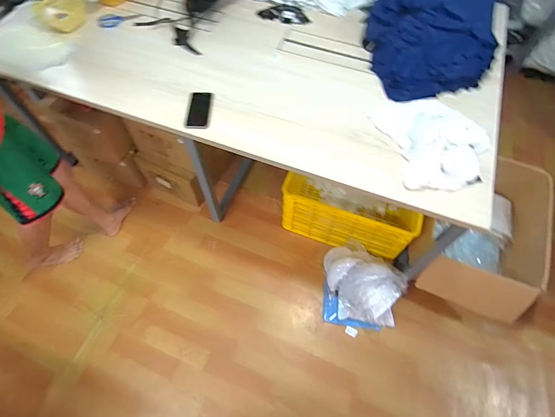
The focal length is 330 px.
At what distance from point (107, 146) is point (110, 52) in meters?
0.460

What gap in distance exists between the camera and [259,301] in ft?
4.919

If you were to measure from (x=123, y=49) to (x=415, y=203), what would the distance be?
48.91 inches

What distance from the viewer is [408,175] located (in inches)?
38.93

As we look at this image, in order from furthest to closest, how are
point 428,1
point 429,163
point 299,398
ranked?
point 299,398, point 428,1, point 429,163

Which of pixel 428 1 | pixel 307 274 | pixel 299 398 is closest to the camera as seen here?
pixel 428 1

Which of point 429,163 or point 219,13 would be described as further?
point 219,13

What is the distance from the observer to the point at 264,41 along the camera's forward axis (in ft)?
4.464

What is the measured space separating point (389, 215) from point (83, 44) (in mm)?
1644

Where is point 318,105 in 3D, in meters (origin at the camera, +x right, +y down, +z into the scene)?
(0.154, -0.383, 1.207)

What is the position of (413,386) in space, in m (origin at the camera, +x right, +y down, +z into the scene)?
(0.565, 0.738, 1.350)

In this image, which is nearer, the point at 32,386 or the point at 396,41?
the point at 396,41

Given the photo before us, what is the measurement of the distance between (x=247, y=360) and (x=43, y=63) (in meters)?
1.486

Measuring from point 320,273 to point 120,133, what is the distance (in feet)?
3.911

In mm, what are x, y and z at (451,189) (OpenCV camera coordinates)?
(519, -58, 973)

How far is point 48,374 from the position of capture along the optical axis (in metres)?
1.408

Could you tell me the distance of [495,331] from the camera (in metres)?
1.427

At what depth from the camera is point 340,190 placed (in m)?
1.814

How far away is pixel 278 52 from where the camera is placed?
1.316 m

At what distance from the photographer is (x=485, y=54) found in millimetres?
1135

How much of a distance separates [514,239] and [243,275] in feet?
4.351

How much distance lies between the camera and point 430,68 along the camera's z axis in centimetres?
115.9

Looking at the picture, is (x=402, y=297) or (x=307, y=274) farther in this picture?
(x=307, y=274)
